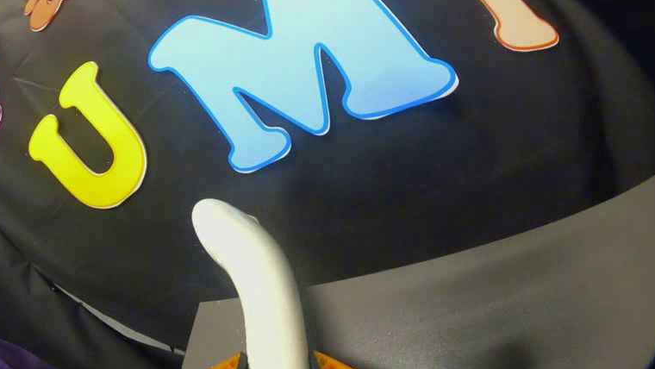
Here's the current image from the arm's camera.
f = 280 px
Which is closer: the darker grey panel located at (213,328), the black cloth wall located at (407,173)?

That would be the darker grey panel.

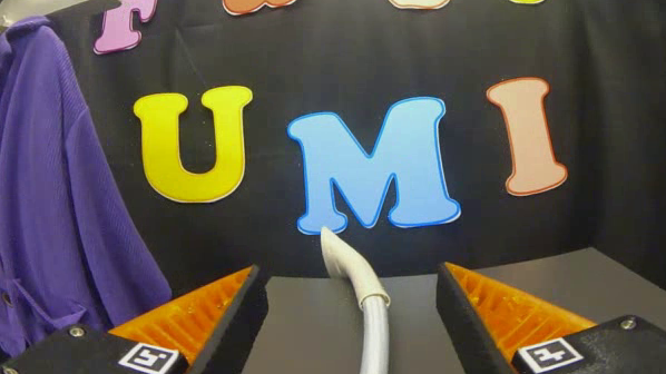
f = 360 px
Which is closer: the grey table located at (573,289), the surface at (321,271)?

That would be the grey table located at (573,289).

